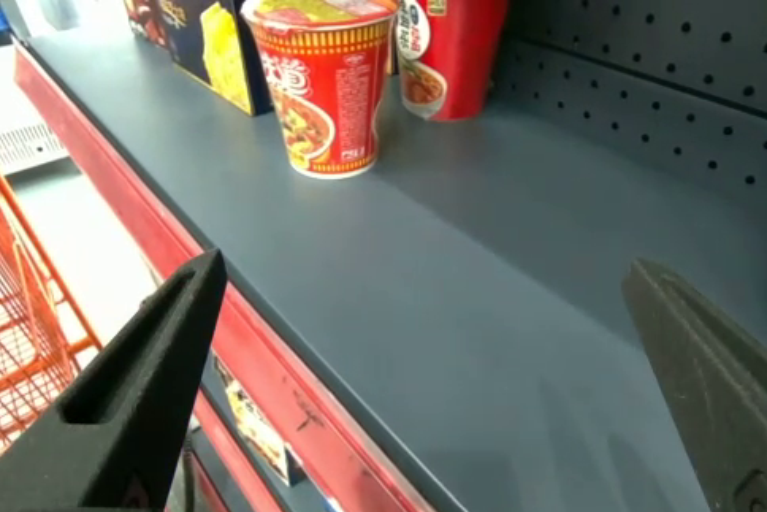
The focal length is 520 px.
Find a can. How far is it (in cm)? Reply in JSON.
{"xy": [447, 32], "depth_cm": 33.8}
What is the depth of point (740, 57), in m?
0.280
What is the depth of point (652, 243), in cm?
29.4
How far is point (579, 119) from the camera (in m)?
0.373
